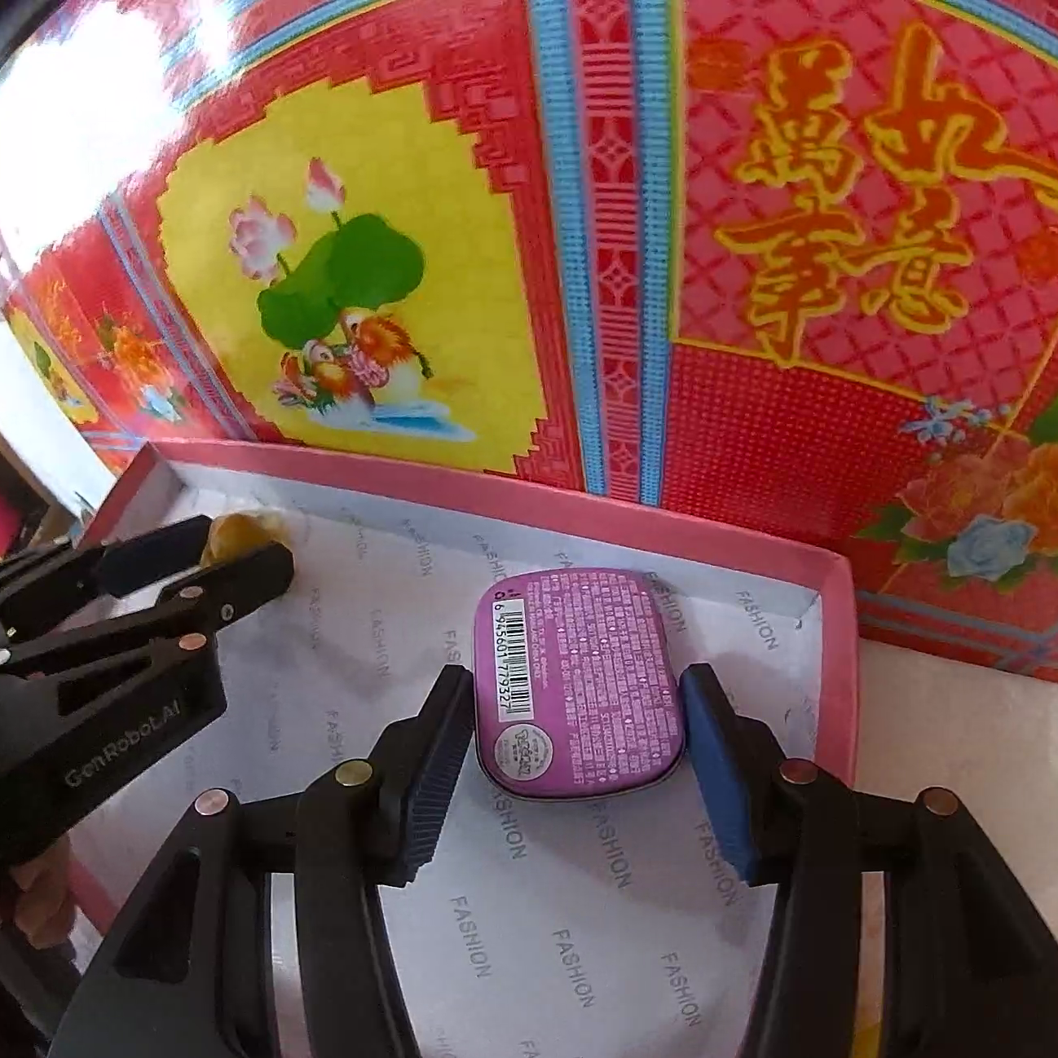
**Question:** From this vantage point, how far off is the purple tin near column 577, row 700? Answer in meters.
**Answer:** Its depth is about 0.11 meters.

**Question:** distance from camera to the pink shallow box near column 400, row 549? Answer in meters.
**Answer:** Around 0.15 meters.

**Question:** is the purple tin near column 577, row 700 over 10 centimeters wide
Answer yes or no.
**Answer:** No.

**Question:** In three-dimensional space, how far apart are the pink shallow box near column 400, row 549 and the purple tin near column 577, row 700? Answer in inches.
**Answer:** About 3 inches.

